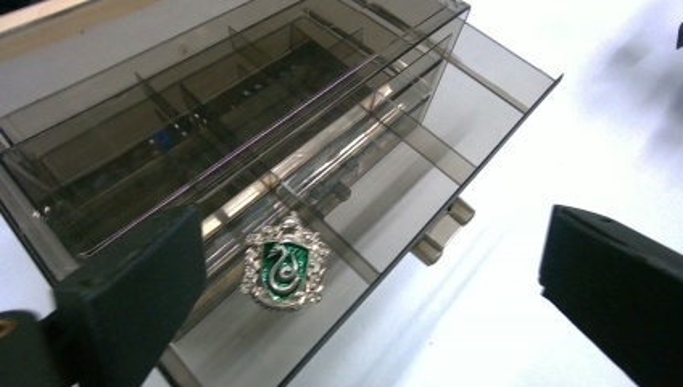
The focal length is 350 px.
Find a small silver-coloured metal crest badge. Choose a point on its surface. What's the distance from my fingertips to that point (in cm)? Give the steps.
Where the fingertips would meet: pixel (371, 216), depth: about 11.4 cm
Small silver-coloured metal crest badge: pixel (287, 252), depth: about 14.2 cm
Ahead = object depth - fingertip depth = 14.2 - 11.4 = 2.8 cm
Right of the fingertips: about -3.2 cm
Down from the fingertips: about 1.6 cm
Straight-line distance = sqrt(ahead^2 + right^2 + down^2) = sqrt(2.8^2 + (-3.2)^2 + 1.6^2) = 4.5 cm
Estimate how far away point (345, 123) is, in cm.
18.0
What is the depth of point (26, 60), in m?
0.284
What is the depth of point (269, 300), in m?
0.140
